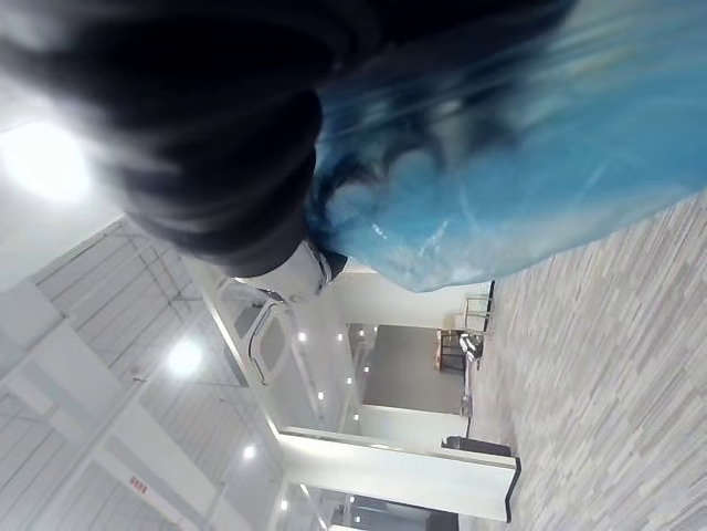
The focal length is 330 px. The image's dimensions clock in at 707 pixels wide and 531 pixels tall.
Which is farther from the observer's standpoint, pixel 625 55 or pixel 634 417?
pixel 634 417

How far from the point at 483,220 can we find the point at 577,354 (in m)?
2.360

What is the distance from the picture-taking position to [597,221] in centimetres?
7.7

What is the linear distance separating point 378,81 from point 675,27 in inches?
3.07

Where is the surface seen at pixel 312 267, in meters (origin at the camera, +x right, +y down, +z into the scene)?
(-0.009, -0.003, 0.091)

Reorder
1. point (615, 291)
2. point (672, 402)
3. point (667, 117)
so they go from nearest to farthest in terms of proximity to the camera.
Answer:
point (667, 117), point (672, 402), point (615, 291)

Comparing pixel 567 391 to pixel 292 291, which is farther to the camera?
pixel 567 391

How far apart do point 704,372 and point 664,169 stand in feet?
4.862

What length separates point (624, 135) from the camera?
0.066m

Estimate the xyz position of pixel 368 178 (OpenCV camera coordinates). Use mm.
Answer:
(6, -24, 83)

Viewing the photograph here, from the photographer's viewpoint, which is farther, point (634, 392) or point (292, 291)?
point (634, 392)

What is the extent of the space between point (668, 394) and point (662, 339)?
200mm

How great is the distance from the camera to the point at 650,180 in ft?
0.227

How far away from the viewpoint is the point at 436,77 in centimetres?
6.5

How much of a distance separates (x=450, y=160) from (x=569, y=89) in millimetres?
25

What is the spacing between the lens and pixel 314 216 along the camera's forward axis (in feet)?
0.285

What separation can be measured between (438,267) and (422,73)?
49 millimetres

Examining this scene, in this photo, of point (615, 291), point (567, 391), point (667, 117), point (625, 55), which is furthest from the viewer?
point (567, 391)

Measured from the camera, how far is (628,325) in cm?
148.0

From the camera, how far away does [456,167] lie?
0.078 meters

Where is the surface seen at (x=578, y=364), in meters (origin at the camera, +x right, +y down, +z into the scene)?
(1.375, 0.515, 1.956)

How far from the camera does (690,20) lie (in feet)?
0.250

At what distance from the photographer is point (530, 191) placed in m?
0.081
